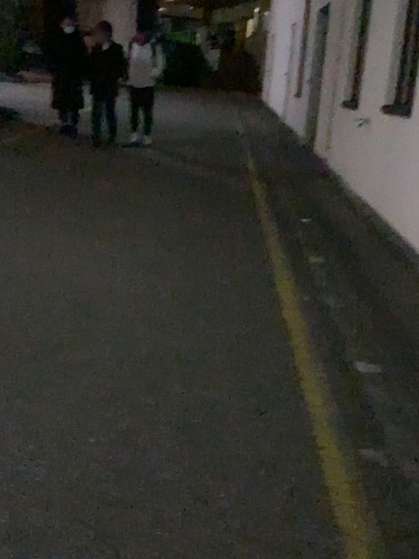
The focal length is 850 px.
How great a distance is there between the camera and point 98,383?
3605 millimetres

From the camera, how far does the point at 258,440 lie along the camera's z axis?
3221 millimetres

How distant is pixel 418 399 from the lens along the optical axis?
366 centimetres

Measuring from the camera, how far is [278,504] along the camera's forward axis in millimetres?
2765

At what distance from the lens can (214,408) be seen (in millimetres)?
3474

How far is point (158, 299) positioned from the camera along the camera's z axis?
4817 millimetres

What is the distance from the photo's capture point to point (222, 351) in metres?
4.12

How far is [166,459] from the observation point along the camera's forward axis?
2995 mm

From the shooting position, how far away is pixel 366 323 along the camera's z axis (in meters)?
4.64
